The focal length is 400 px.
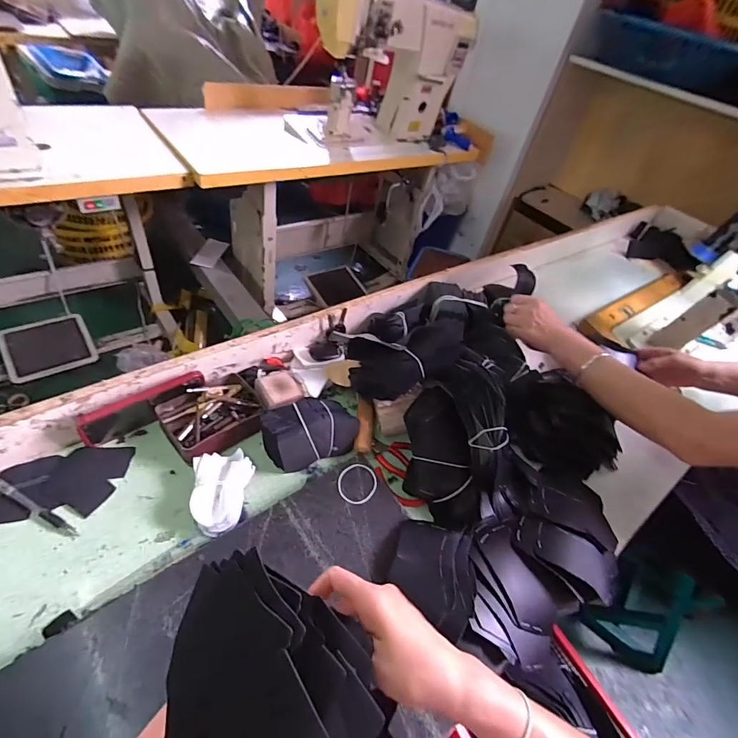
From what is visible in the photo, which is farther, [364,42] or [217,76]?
[217,76]

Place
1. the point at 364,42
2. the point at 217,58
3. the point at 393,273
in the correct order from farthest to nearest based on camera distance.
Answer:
the point at 393,273, the point at 217,58, the point at 364,42

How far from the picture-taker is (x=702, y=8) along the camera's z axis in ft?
4.742

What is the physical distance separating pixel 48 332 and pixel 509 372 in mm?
1692

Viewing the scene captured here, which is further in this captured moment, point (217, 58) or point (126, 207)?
point (217, 58)

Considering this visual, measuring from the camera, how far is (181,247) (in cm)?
195.4

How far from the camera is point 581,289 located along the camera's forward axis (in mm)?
1209

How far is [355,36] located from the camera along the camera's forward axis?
1331 mm

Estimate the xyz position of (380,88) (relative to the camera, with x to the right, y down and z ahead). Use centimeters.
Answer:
(5.6, -134.4, 192.1)

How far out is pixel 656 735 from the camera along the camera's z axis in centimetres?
113.2

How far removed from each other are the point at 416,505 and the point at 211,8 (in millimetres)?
2623

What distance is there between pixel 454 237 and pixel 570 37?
3.299 ft

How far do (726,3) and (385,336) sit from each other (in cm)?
180.9

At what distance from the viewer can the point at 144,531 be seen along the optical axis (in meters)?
0.495

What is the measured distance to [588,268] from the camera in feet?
4.130

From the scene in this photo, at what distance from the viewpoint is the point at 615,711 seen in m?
0.670

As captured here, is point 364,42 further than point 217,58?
No

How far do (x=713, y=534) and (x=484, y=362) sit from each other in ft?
2.070

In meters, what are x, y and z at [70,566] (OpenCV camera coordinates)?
(-0.338, 0.224, 0.454)

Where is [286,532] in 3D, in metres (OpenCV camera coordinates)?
(-0.103, 0.204, 0.500)

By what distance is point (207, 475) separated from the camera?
0.524m

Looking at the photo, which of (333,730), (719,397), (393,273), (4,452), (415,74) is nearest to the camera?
(333,730)

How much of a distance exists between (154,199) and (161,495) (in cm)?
194.1
